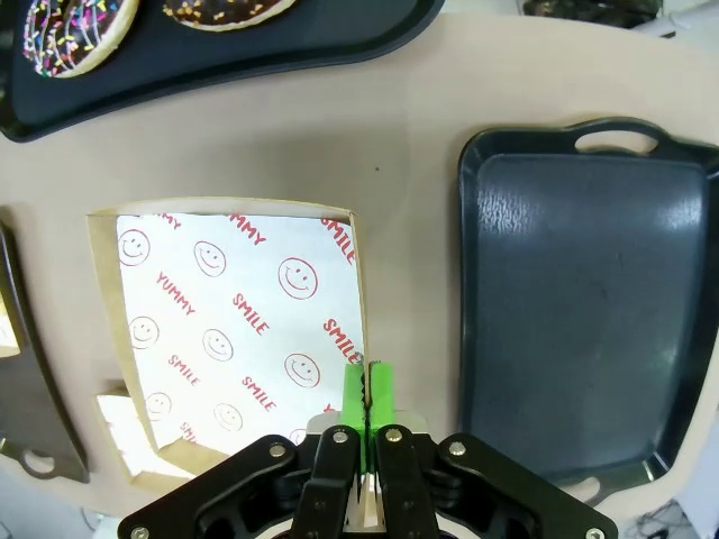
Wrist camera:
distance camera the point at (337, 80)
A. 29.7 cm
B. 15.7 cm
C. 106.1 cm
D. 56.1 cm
A
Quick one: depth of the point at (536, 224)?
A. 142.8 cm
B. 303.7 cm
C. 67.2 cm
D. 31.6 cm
D
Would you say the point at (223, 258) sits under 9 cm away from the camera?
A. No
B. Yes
A
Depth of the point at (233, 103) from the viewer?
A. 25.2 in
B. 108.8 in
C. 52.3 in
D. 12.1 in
D
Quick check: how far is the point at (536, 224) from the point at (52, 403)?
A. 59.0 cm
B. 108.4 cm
A
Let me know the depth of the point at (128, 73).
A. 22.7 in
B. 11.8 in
B
